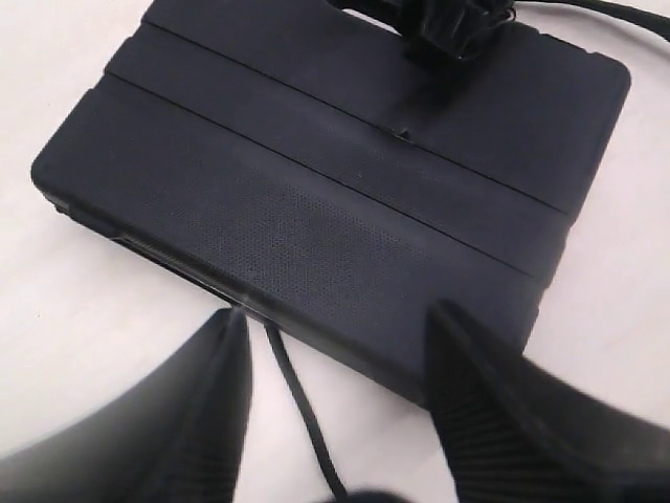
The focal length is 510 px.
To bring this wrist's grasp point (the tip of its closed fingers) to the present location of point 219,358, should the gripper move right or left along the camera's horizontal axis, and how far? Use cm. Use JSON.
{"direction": "left", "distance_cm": 2.2}

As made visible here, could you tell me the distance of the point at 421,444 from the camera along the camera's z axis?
11.20 inches

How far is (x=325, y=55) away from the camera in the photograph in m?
0.291

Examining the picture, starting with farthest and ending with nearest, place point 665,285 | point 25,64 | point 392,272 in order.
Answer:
point 25,64
point 665,285
point 392,272

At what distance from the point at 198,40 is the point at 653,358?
31.4cm

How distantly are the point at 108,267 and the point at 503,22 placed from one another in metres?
0.276

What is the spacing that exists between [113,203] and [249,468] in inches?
6.34

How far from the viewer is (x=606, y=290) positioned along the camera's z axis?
1.002 ft

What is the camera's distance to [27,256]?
0.330 metres

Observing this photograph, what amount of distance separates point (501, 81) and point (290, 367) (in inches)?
7.85

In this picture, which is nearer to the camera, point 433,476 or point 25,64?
point 433,476

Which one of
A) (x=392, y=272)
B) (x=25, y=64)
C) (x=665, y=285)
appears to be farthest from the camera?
(x=25, y=64)

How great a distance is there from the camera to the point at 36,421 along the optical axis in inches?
11.76

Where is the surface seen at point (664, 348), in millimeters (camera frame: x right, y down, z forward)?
(187, 68, 294)

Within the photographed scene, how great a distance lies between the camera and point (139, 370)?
0.305 meters

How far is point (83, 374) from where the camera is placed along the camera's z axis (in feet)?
1.004

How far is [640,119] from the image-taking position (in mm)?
337

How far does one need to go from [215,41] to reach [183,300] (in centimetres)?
15.4

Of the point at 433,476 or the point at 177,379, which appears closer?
the point at 177,379

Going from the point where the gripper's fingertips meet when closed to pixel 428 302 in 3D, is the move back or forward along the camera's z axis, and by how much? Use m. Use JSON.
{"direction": "forward", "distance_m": 0.131}

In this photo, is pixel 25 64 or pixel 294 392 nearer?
pixel 294 392

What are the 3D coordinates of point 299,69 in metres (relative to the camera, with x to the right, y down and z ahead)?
(-0.019, -0.088, 0.289)

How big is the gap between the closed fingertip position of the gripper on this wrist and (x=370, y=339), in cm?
13.1

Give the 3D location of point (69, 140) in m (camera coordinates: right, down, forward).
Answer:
(-0.143, -0.047, 0.283)

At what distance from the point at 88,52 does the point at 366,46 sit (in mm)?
212

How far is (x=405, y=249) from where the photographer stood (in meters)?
0.259

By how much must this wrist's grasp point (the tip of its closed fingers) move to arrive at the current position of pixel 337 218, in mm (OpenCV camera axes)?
(1, -37, 145)
